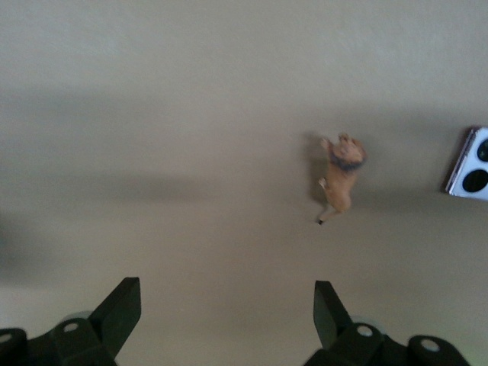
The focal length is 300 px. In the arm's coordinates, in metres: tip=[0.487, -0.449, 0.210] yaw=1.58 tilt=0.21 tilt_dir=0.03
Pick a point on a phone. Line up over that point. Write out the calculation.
Phone: pixel (468, 179)
Going straight down, the gripper lands at: (237, 183)
Gap right in the image ≈ 0.284 m
Gap up in the image ≈ 0.004 m
Image right, in the arm's axes = (cos(yaw), sin(yaw)) = (cos(1.58), sin(1.58)) = (-0.009, 1.000)
Image up, in the arm's axes = (-sin(yaw), cos(yaw)) = (-1.000, -0.009)
Move = gap right × image right + gap up × image up = 0.284 × (-0.009, 1.000) + 0.004 × (-1.000, -0.009) = (-0.007, 0.284) m
New position = tip + move = (0.487, -0.449) + (-0.007, 0.284) = (0.480, -0.165) m
Length of the move = √((-0.007)² + 0.284²) = 0.284 m
Lined up before moving (within 0.02 m)? 0.284 ≥ 0.02, so no
